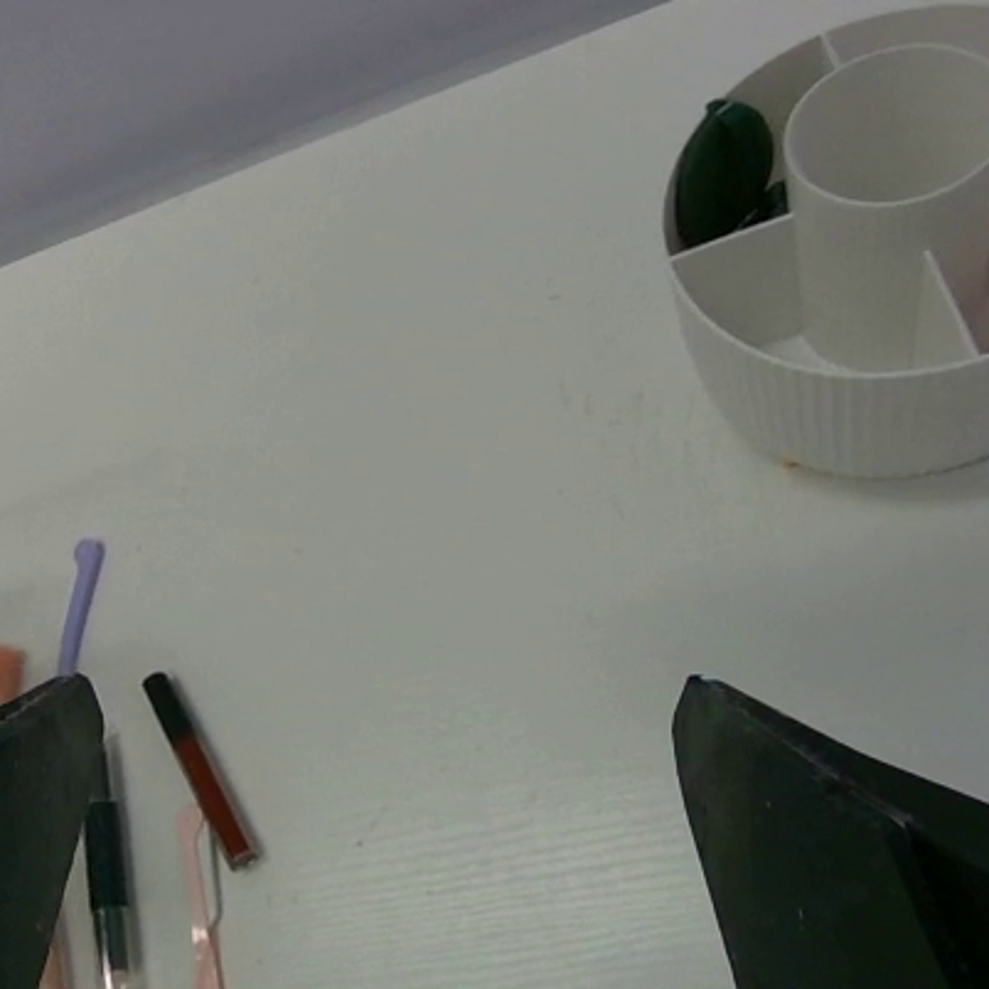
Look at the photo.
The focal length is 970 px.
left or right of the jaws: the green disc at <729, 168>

right

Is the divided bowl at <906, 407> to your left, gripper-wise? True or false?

False.

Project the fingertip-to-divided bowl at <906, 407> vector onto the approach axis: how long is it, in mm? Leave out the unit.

152

